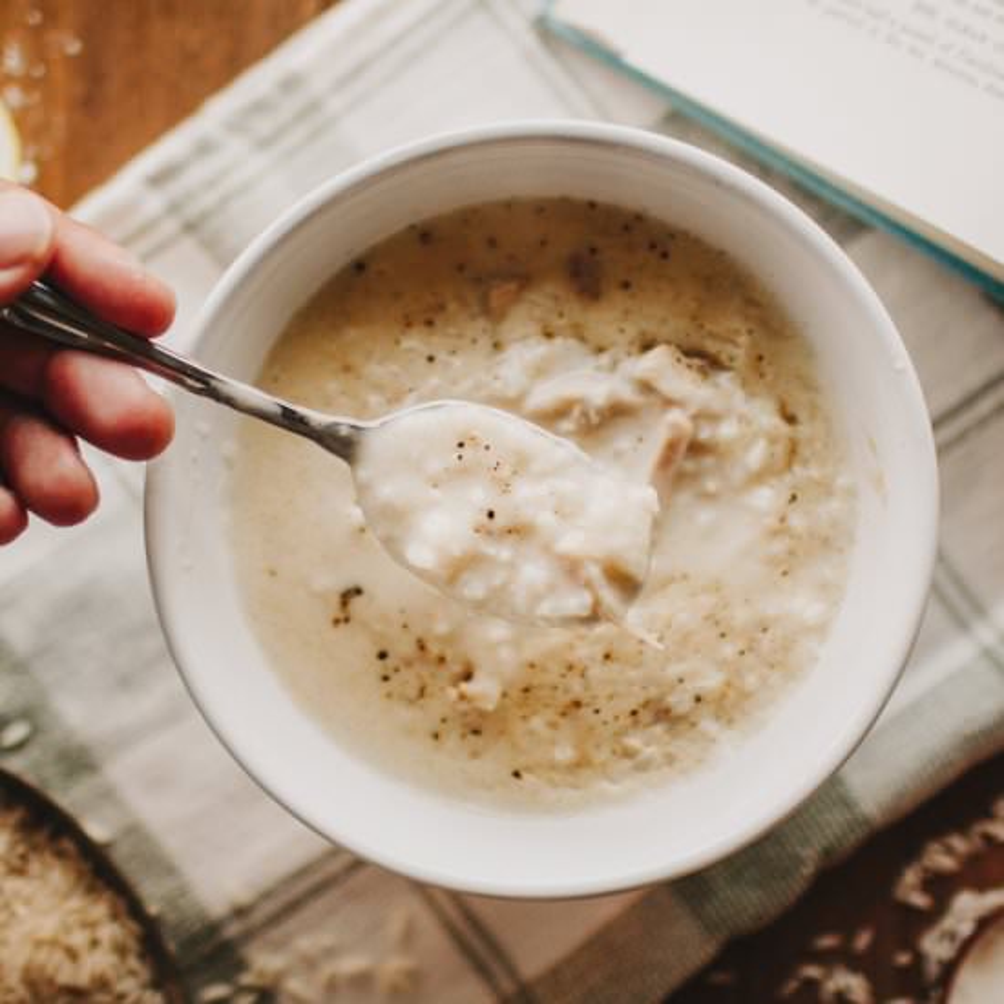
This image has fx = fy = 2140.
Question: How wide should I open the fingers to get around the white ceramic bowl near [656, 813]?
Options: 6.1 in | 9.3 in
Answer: 6.1 in

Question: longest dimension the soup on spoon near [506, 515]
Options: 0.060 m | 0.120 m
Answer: 0.060 m

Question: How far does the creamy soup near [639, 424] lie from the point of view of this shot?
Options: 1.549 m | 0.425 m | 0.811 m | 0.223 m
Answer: 0.425 m

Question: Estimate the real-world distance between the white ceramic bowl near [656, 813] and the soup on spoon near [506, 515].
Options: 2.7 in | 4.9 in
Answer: 2.7 in

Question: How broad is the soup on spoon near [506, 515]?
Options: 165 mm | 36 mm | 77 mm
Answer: 36 mm

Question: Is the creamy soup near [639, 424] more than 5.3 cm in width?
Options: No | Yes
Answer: Yes

